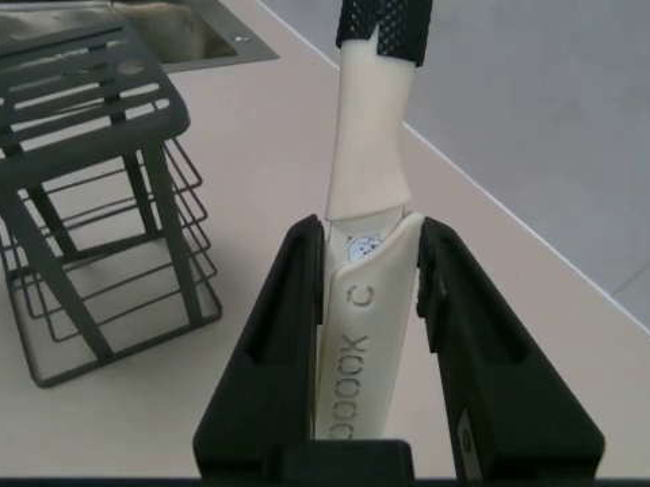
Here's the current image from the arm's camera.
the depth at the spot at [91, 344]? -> Roughly 315 millimetres.
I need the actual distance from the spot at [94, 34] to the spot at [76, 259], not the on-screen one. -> Roughly 207 millimetres.
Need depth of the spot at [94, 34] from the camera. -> Roughly 241 millimetres.
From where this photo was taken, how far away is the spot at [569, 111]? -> Roughly 474 millimetres.
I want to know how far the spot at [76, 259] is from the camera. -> Roughly 381 millimetres.
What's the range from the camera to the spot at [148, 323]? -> Roughly 352 millimetres.
